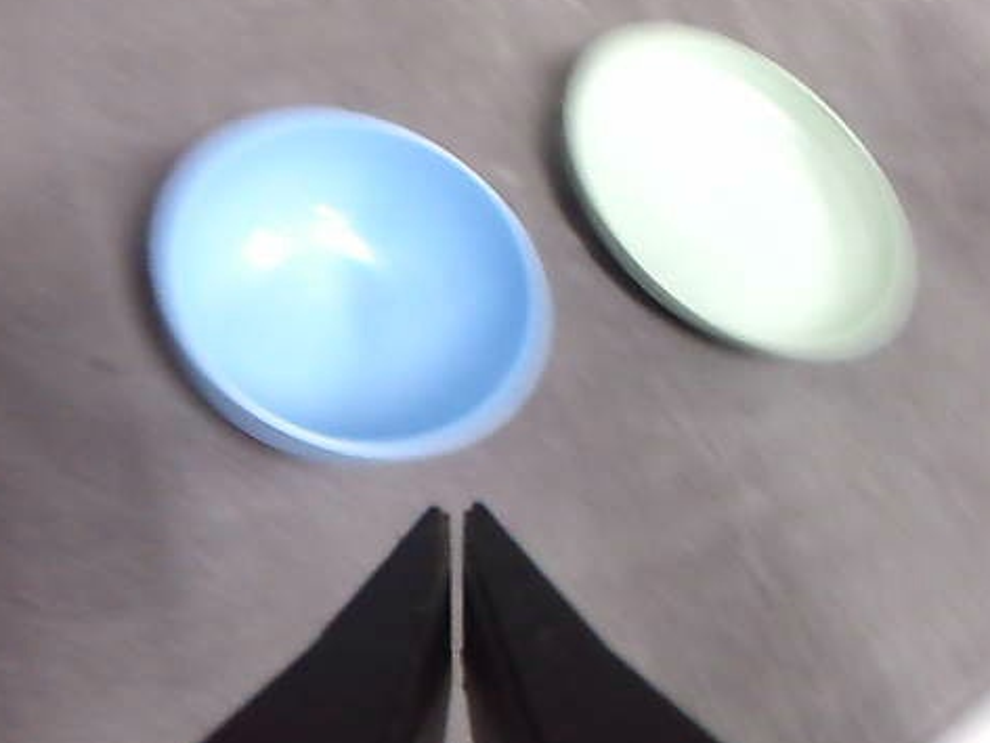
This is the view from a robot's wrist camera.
Give me the side offset to the green plate located at x=739, y=187, measured from the fingertips.
A) right 15 cm
B) left 15 cm
A) right 15 cm
How far must the arm move sideways so the gripper is aligned with the blue bowl located at x=345, y=280?
A) left 5 cm
B) right 5 cm
A) left 5 cm
40 cm forward along the gripper axis — would that still leave it short of the blue bowl located at x=345, y=280?
A) No
B) Yes
A) No
For this image, determine the depth of the green plate located at x=739, y=187.
A) 26 cm
B) 101 cm
C) 13 cm
D) 51 cm
D) 51 cm
